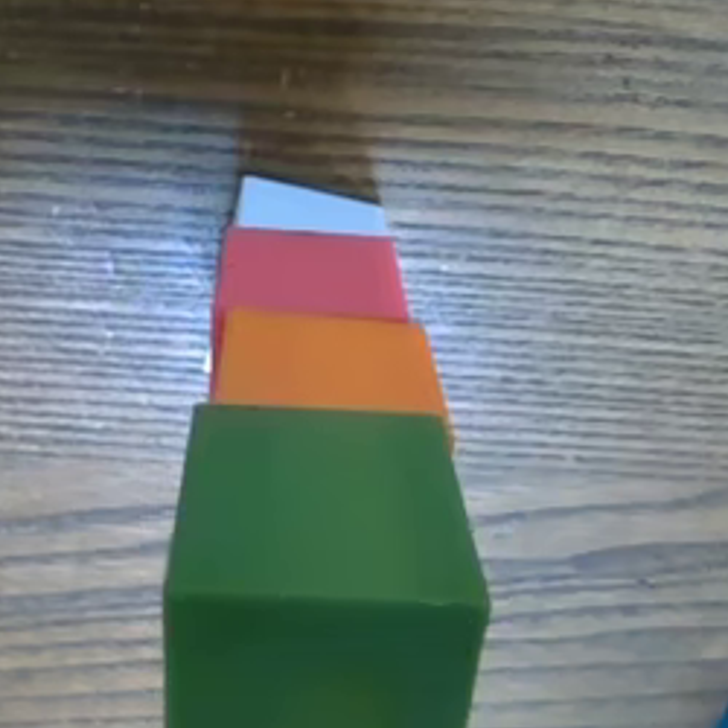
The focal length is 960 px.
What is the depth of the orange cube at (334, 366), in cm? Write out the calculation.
True size ~ 2.5 cm
Opposite edges: (222, 351), (439, 380)
Apparent size = sqrt((439 - 222)**2 + (380 - 351)**2) = 219 px
Depth = focal length * true size / apparent size = 960 * 2.5 / 219 = 11.0 cm
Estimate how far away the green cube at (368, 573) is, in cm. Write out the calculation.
True size ~ 2.6 cm
Opposite edges: (170, 573), (481, 573)
Apparent size = 481 - 170 = 311 px
Depth = focal length * true size / apparent size = 960 * 2.6 / 311 = 8.0 cm
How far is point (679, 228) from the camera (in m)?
0.173
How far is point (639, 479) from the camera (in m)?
0.193
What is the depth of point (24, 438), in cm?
19.0
